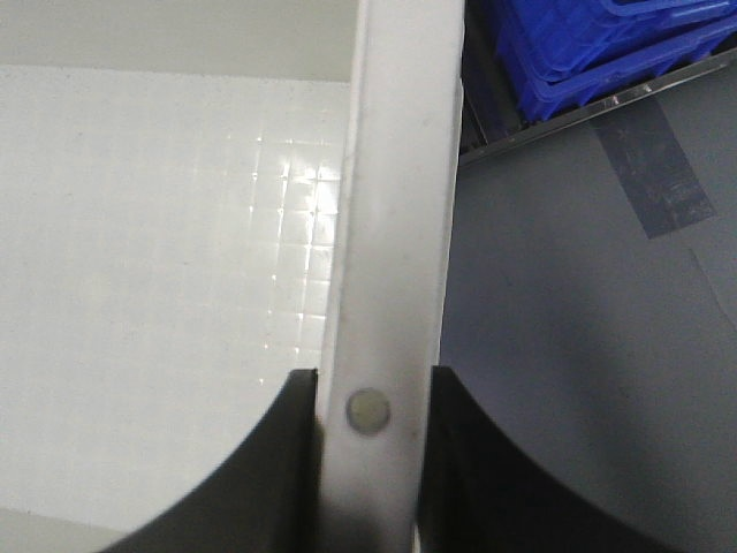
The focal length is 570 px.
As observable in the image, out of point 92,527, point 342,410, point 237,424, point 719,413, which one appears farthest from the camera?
point 719,413

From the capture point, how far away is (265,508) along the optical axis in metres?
0.071

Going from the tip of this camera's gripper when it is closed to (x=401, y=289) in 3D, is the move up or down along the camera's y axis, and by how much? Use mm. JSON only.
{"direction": "up", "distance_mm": 25}

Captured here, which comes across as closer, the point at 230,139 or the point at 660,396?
the point at 230,139

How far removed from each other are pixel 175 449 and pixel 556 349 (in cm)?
91.3

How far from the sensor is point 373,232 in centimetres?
9.0

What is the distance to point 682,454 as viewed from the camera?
3.496 ft

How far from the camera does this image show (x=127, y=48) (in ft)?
1.024

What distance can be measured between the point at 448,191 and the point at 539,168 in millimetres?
1117

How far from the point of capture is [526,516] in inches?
2.68

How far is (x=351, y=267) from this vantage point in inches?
3.48

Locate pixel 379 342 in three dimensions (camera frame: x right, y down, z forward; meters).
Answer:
(0.002, 0.013, 0.085)

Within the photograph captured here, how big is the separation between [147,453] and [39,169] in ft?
0.585

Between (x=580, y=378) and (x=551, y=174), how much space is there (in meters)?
0.402

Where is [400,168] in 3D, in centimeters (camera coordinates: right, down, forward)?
(0.5, -1.4, 9.2)

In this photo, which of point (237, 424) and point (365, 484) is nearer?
point (365, 484)

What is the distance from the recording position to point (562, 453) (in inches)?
42.14

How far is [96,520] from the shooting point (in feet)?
1.034

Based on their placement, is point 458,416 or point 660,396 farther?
point 660,396

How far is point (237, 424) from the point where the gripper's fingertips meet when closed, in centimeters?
13.7

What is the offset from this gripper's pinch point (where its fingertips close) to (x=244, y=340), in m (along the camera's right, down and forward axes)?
(-0.067, 0.015, 0.191)

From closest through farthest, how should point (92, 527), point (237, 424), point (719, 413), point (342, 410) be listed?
point (342, 410)
point (237, 424)
point (92, 527)
point (719, 413)

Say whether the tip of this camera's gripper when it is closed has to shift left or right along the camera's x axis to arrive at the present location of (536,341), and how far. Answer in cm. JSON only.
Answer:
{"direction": "right", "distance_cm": 32.4}

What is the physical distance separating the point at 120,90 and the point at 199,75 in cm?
5.2

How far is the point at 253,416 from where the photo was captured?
23.5 centimetres

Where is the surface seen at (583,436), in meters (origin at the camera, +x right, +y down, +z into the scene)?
(0.403, 0.334, 1.073)

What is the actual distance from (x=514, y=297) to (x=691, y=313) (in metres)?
0.327
